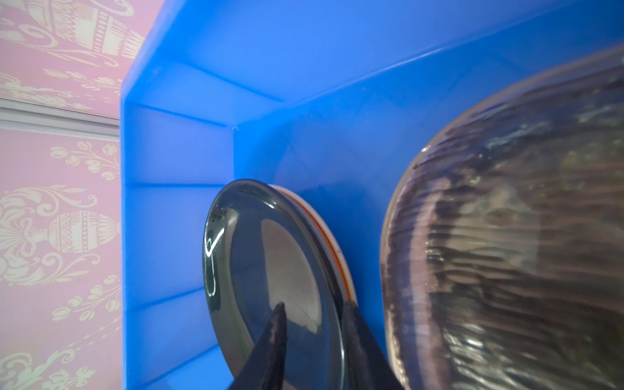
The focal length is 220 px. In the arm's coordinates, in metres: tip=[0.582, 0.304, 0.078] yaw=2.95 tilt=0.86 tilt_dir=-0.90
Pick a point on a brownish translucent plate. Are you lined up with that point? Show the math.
Brownish translucent plate: pixel (507, 236)
Going straight down, the gripper lands at: (330, 306)
Offset right in the image ≈ 0.064 m
Offset up in the image ≈ 0.034 m
Image right, in the arm's axes = (cos(yaw), sin(yaw)) = (cos(2.95), sin(2.95)) = (-0.982, 0.190)
Image up, in the arm's axes = (-sin(yaw), cos(yaw)) = (-0.190, -0.982)
Move = offset right × image right + offset up × image up = 0.064 × (-0.982, 0.190) + 0.034 × (-0.190, -0.982) = (-0.069, -0.021) m
Goal = tip + move = (0.582, 0.304) + (-0.069, -0.021) = (0.513, 0.283) m
Distance to move = √((-0.069)² + (-0.021)²) = 0.072 m
Lined up (within 0.02 m)? 0.072 ≥ 0.02, so no
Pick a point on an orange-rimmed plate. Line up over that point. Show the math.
Orange-rimmed plate: pixel (332, 242)
Going straight down, the gripper lands at: (330, 306)
Offset right in the image ≈ -0.006 m
Offset up in the image ≈ 0.026 m
Image right, in the arm's axes = (cos(yaw), sin(yaw)) = (cos(2.95), sin(2.95)) = (-0.982, 0.190)
Image up, in the arm's axes = (-sin(yaw), cos(yaw)) = (-0.190, -0.982)
Move = offset right × image right + offset up × image up = -0.006 × (-0.982, 0.190) + 0.026 × (-0.190, -0.982) = (0.001, -0.027) m
Goal = tip + move = (0.582, 0.304) + (0.001, -0.027) = (0.583, 0.277) m
Distance to move = √(0.001² + (-0.027)²) = 0.027 m
Already lined up (within 0.02 m)? 0.027 ≥ 0.02, so no
